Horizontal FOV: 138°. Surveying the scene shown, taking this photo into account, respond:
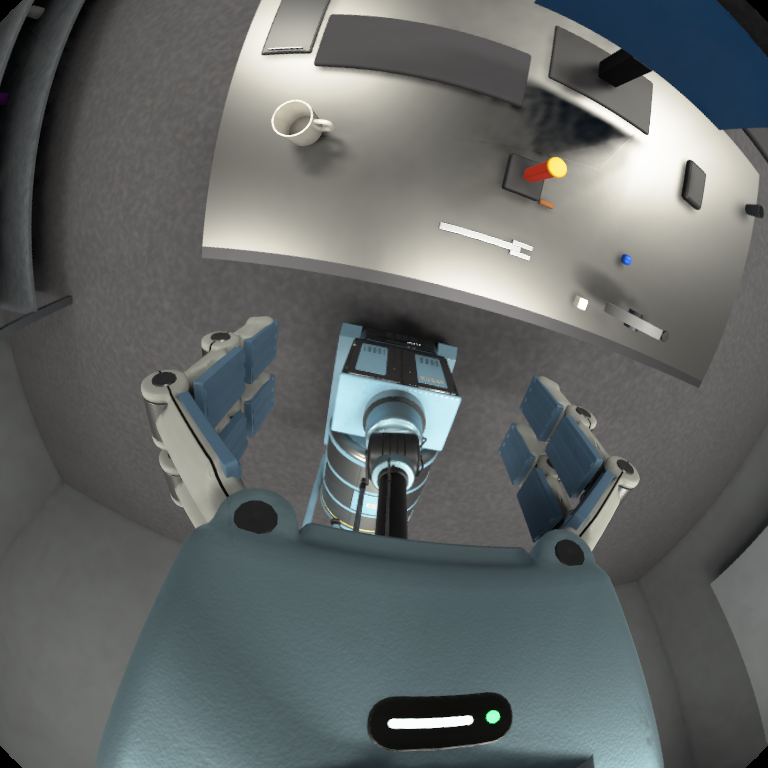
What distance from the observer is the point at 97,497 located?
2586 mm

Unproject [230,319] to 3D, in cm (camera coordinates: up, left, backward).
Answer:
(34.2, 81.4, -153.0)

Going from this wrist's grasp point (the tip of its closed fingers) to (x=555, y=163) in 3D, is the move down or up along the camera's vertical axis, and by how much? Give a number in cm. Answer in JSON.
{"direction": "up", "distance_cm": 38.9}

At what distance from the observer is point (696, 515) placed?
2372 millimetres

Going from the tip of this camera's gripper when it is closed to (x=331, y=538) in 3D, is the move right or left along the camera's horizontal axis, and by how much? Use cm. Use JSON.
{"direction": "left", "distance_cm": 1.7}

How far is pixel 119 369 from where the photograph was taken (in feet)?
5.609

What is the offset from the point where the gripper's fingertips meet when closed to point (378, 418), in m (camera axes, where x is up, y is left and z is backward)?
(-0.093, 0.023, -0.742)

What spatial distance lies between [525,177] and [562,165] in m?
0.129

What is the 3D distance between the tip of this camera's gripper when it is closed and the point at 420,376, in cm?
93.8

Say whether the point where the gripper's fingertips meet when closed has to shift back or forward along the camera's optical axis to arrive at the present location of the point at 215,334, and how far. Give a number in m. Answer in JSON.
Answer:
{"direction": "back", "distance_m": 0.044}

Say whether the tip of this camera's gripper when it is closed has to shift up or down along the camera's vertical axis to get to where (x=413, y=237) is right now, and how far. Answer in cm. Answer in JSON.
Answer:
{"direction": "up", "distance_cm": 33.0}

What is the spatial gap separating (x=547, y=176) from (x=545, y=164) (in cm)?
2.8

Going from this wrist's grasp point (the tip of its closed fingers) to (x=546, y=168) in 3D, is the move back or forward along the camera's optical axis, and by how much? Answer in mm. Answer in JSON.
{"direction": "forward", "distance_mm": 279}

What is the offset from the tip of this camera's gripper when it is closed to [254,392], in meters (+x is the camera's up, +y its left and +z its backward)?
(0.000, 0.064, 0.019)

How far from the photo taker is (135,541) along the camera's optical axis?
2.499 m

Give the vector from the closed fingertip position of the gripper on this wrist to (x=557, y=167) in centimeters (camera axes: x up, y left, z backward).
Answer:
(38.3, -29.6, -26.0)

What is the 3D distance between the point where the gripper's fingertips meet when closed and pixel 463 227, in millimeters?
626

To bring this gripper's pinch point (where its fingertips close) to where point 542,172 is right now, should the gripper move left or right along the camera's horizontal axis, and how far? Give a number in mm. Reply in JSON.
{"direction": "right", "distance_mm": 285}

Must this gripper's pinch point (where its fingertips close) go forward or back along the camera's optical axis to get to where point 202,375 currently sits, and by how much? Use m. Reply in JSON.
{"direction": "back", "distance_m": 0.065}

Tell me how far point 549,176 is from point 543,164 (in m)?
0.026
